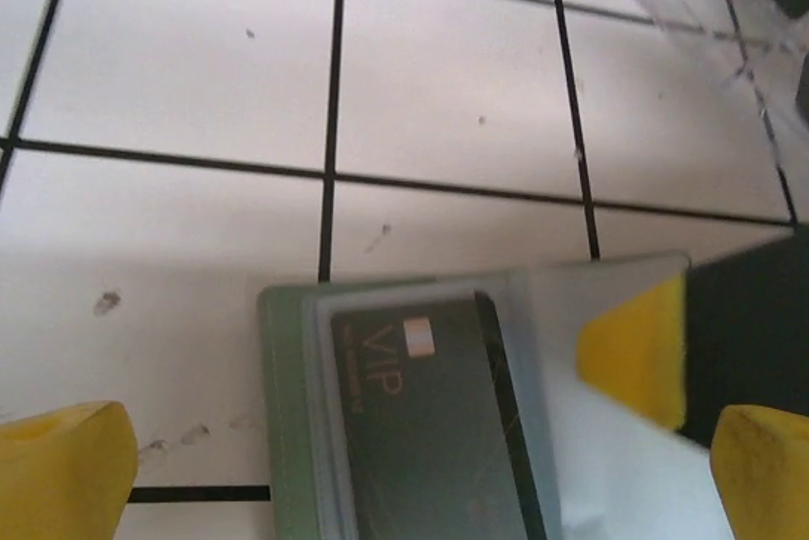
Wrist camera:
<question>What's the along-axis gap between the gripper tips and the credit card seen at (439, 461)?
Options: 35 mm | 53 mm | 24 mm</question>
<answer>53 mm</answer>
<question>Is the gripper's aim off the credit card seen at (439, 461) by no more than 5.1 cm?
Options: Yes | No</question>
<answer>No</answer>
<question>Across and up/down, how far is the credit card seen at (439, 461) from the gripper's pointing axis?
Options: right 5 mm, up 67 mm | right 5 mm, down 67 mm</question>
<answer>right 5 mm, down 67 mm</answer>
